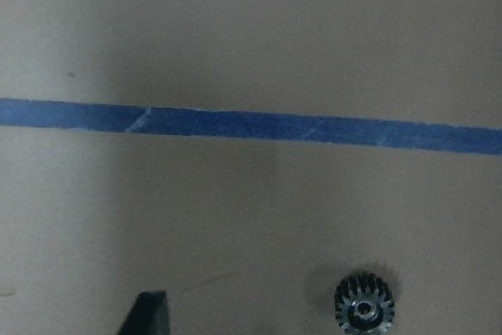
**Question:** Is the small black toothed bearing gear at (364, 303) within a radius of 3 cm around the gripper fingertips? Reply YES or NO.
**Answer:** NO

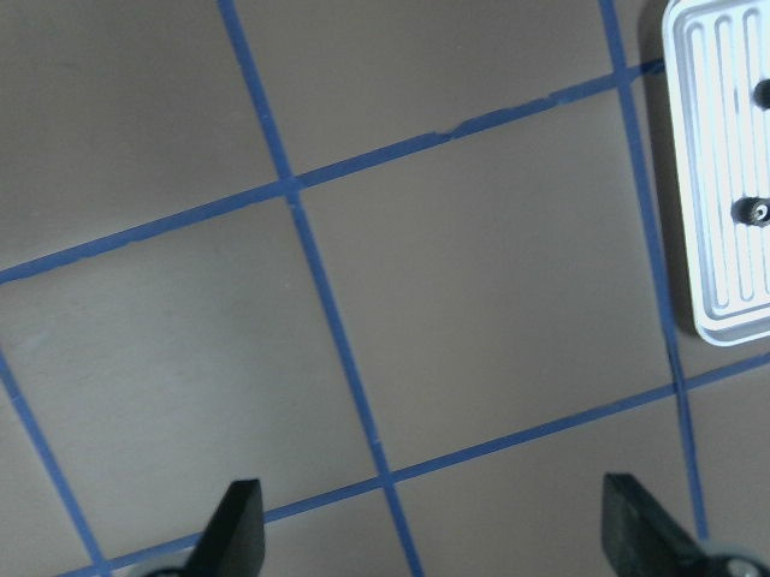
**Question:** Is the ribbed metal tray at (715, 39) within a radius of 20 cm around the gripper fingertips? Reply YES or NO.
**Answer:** NO

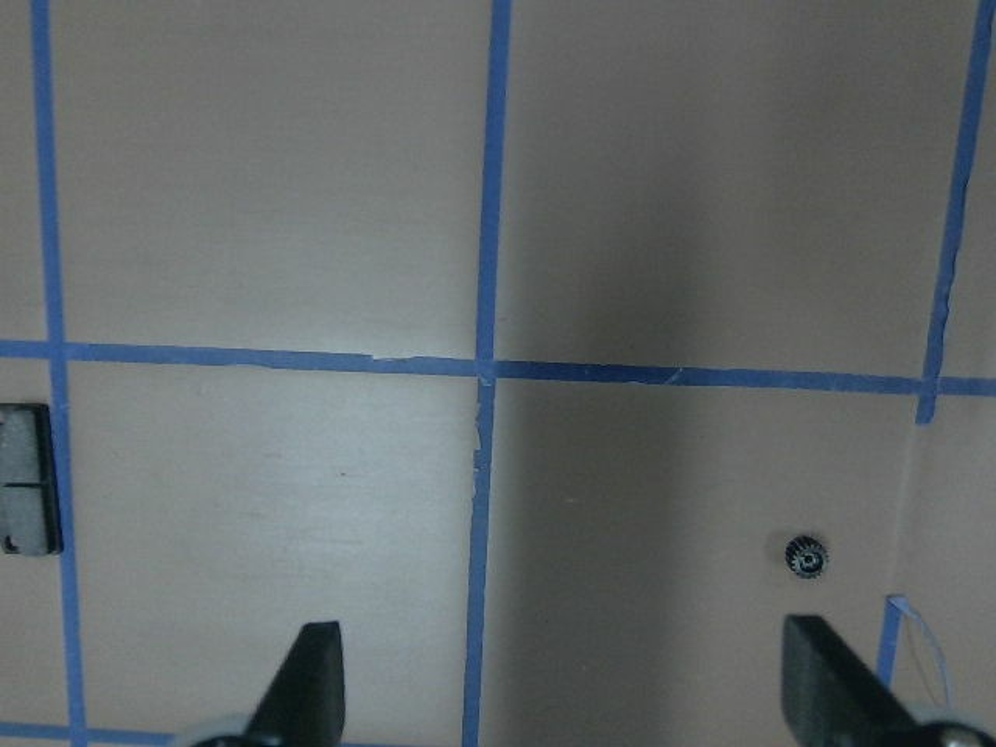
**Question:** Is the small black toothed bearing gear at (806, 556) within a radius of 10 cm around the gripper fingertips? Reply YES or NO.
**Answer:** NO

